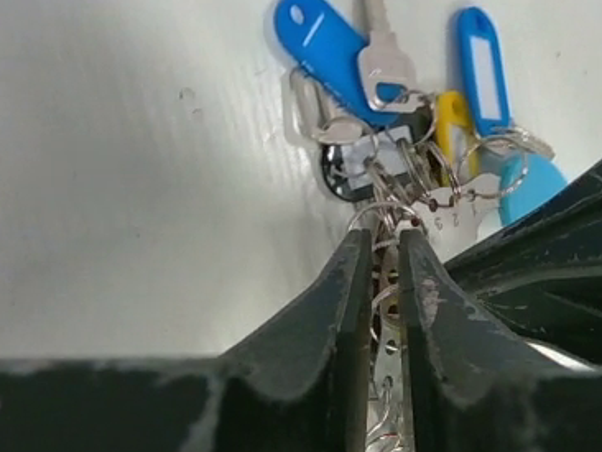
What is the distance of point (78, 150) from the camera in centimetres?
14.6

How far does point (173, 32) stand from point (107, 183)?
4.0cm

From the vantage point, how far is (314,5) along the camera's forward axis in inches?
6.90

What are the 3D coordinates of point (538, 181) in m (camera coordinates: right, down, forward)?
(0.086, -0.016, 0.225)

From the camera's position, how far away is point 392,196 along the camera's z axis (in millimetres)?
189

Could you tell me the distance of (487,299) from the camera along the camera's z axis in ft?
0.484

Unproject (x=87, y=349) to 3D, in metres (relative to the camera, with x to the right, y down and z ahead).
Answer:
(-0.045, 0.026, 0.148)

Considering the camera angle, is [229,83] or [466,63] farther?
[466,63]

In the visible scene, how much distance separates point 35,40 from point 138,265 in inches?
2.10

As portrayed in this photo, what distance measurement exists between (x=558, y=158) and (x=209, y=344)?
0.526ft

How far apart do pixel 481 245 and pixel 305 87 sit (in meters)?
0.065

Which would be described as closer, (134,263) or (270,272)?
(134,263)

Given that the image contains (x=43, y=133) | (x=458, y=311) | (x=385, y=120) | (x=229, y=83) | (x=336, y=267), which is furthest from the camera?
(x=385, y=120)

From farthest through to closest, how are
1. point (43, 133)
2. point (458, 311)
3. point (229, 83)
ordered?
point (229, 83) > point (43, 133) > point (458, 311)

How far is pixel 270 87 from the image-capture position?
172 mm

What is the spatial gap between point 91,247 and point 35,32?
0.047 metres

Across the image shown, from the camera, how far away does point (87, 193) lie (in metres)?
0.147

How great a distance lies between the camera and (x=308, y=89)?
0.583 ft

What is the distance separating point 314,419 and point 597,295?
0.296 ft

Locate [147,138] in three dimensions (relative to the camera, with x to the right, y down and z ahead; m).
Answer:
(-0.035, -0.021, 0.154)

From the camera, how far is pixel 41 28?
0.141 metres

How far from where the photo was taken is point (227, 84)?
0.165 meters

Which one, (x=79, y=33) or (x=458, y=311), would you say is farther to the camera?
(x=79, y=33)
